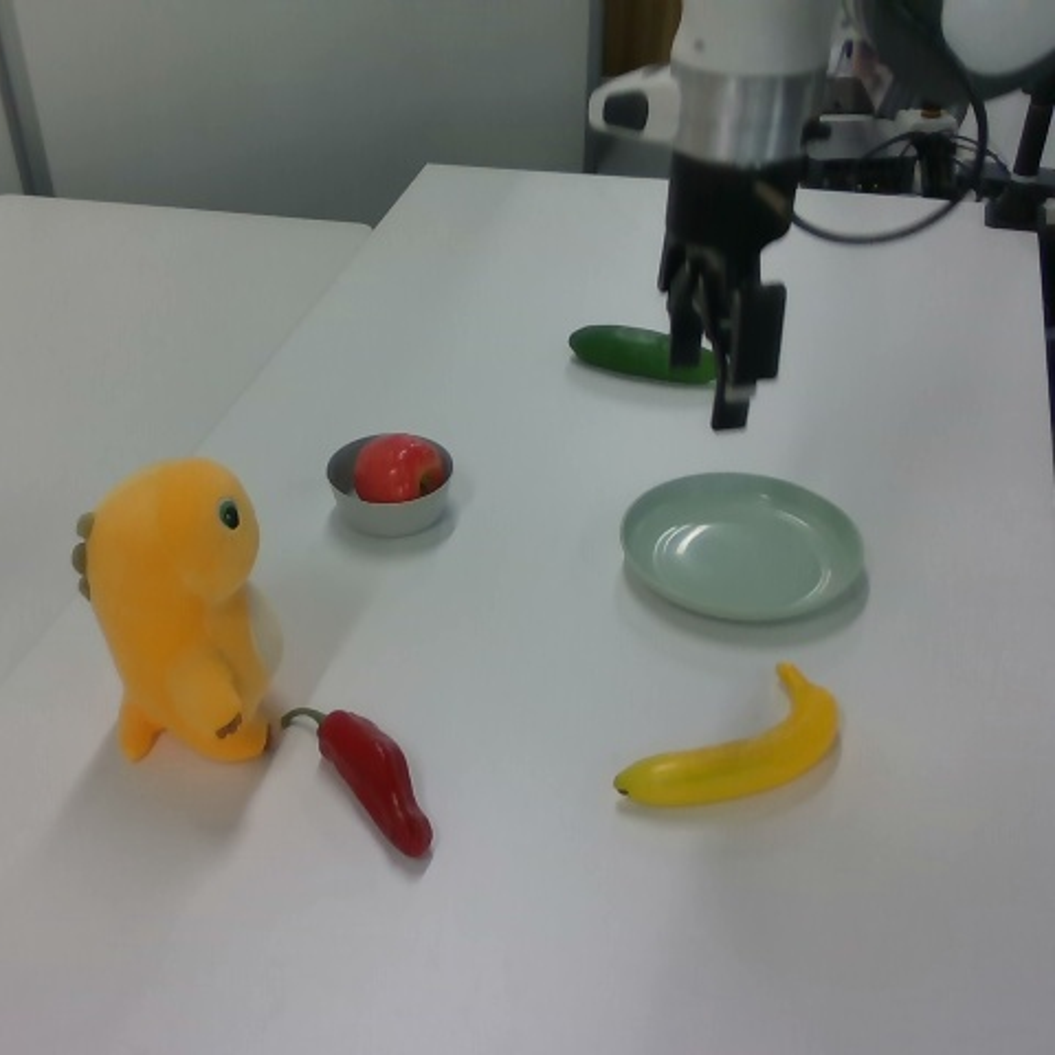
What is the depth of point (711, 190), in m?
0.79
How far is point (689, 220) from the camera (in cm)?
80.3
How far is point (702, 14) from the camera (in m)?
0.74
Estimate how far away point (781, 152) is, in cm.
76.3
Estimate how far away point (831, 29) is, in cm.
74.8
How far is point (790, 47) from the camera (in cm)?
73.2
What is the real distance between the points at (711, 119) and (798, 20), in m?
0.07
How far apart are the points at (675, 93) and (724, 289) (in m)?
0.12
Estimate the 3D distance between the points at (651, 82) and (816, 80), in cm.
9.2
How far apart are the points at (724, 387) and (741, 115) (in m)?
0.17
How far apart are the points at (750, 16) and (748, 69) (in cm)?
2.8
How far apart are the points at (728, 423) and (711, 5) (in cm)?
25.0
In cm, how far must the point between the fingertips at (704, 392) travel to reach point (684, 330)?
5.0
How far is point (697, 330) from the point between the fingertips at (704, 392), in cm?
5.0
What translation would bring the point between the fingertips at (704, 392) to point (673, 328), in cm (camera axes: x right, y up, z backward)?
-1.6, 4.6, -2.0
